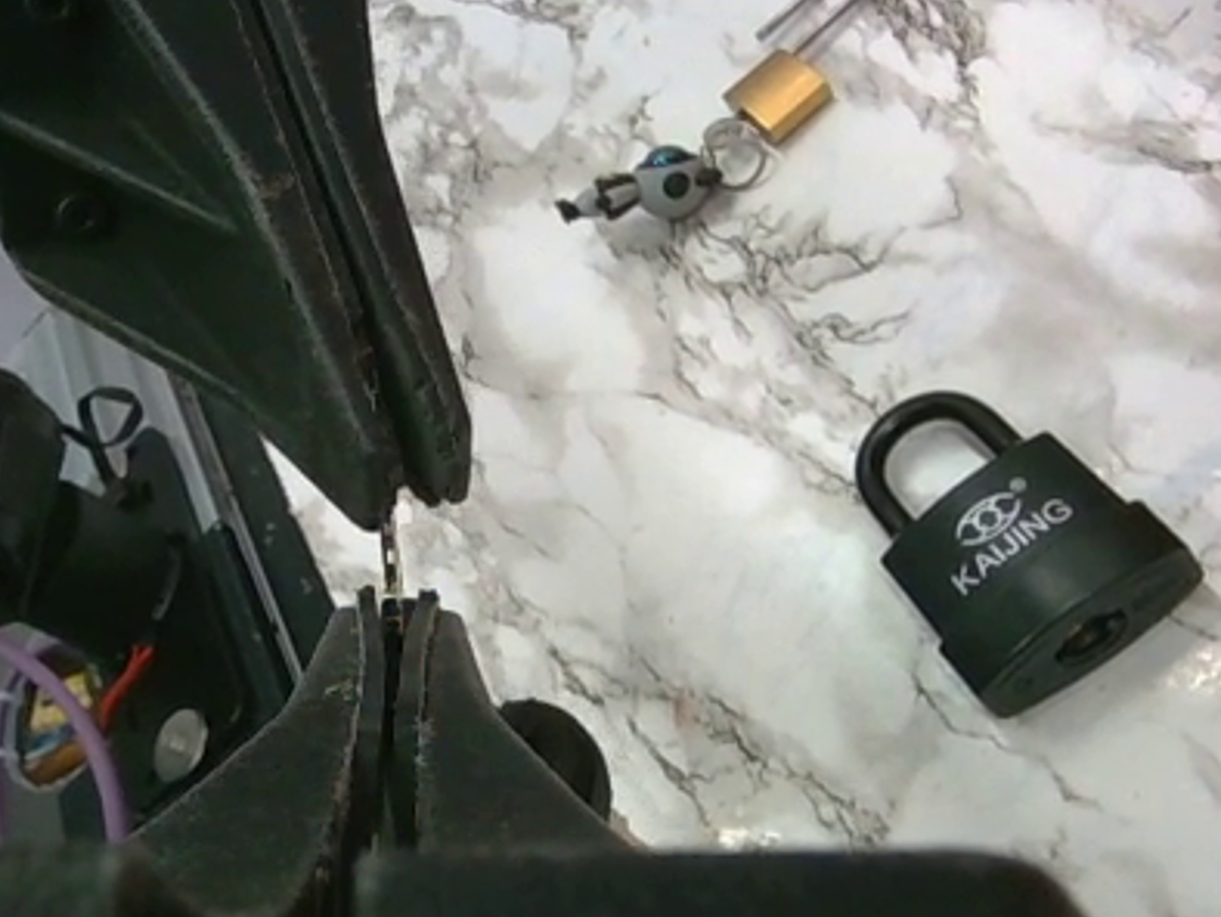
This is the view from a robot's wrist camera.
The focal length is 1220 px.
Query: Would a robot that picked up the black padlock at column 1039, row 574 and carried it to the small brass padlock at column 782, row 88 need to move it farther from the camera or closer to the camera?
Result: Farther
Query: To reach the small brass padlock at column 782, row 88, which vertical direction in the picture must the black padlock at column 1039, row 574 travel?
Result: Up
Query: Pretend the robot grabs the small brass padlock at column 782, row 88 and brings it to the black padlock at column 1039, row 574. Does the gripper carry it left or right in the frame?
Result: Right
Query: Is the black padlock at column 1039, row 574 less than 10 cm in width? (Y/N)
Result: Y
